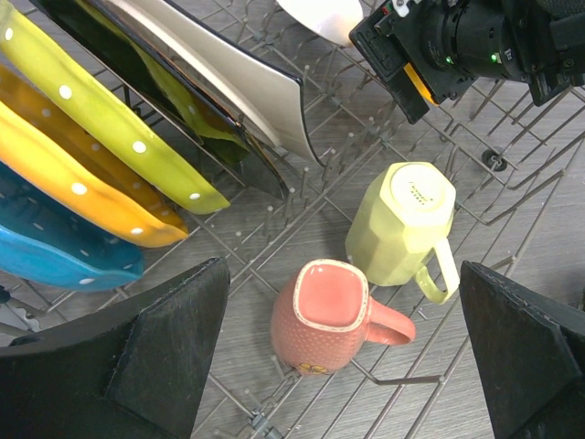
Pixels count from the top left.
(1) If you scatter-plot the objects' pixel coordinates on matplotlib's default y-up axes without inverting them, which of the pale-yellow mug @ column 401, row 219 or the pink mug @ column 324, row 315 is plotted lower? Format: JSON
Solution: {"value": "the pale-yellow mug"}
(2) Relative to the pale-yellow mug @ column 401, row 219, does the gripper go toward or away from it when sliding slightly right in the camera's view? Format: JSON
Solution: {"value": "toward"}
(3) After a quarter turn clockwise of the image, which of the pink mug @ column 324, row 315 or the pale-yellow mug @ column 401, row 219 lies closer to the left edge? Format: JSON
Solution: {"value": "the pink mug"}
